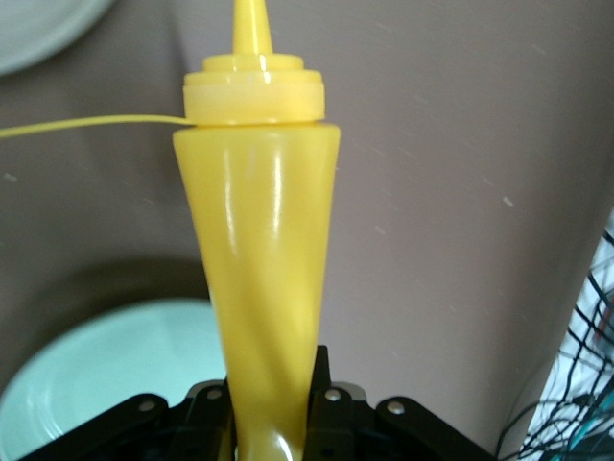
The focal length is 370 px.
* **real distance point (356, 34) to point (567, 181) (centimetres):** 25.5
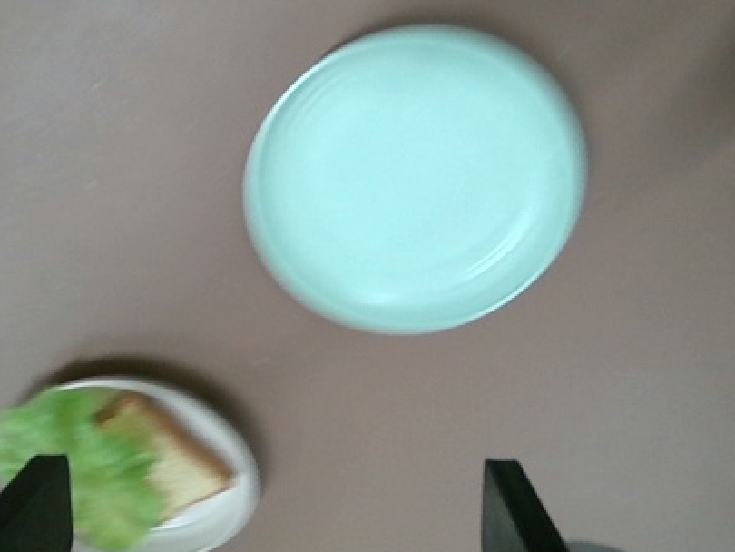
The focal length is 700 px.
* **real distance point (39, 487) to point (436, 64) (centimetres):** 32.6
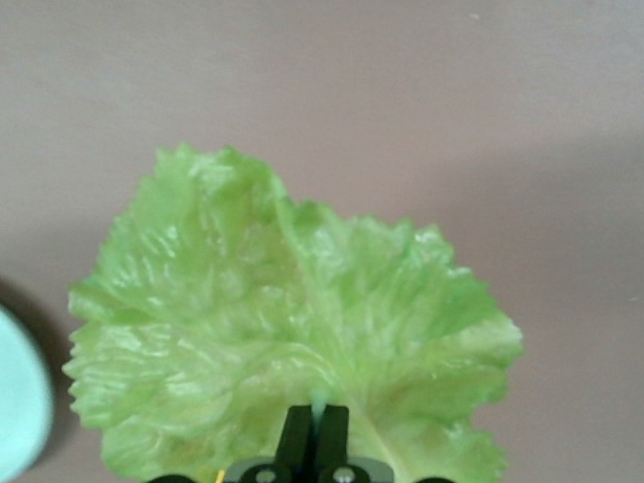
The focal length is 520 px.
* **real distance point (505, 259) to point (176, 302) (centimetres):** 29.7
